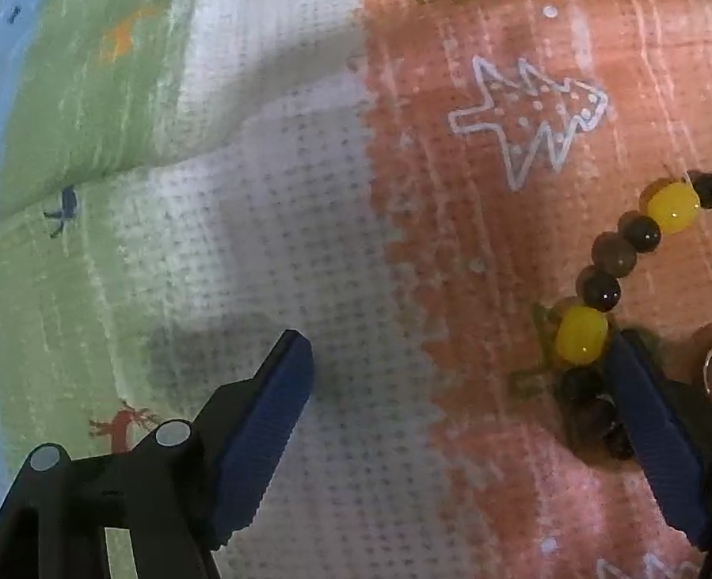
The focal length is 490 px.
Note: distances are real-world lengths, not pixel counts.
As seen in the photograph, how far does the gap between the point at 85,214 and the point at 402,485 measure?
0.118 m

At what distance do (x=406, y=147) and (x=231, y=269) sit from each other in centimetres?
5.5

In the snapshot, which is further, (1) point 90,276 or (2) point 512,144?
(1) point 90,276

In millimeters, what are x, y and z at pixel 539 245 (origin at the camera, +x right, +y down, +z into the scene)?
(44, -10, 110)

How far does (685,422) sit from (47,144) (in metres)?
0.228

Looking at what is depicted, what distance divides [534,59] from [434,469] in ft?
0.346

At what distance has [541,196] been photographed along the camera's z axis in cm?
11.0

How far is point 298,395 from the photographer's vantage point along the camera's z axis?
0.363 ft

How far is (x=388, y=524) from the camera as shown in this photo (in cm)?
10.6

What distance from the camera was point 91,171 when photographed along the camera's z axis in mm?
155

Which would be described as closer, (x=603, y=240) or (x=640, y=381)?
(x=640, y=381)

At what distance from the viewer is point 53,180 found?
0.530ft

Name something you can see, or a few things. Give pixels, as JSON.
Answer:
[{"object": "yellow-and-brown bracelet", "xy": [694, 297]}]

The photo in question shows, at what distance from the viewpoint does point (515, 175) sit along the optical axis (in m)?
0.111

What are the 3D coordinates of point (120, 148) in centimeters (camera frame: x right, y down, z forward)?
(-8.4, -4.4, 15.1)

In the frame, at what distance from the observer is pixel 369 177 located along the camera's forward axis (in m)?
0.117

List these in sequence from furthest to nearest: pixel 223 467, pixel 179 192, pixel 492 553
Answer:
pixel 179 192
pixel 492 553
pixel 223 467

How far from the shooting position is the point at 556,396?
10.5 centimetres
